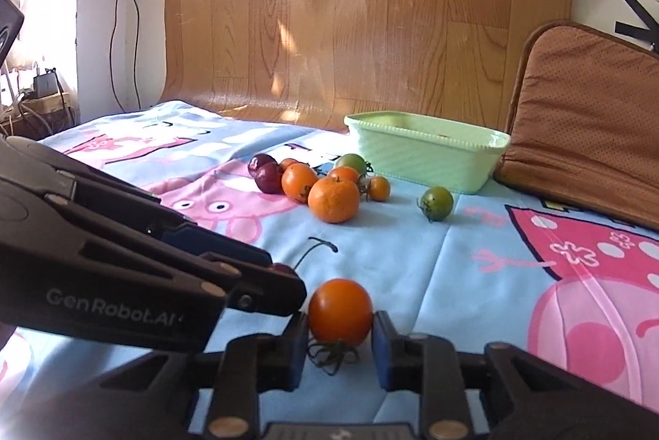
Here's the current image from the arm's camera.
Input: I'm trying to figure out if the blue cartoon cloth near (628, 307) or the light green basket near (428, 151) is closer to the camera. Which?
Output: the blue cartoon cloth
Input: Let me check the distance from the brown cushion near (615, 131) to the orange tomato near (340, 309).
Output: 51 centimeters
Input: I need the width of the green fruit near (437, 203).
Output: 3 centimeters
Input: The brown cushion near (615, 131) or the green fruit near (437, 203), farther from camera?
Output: the brown cushion
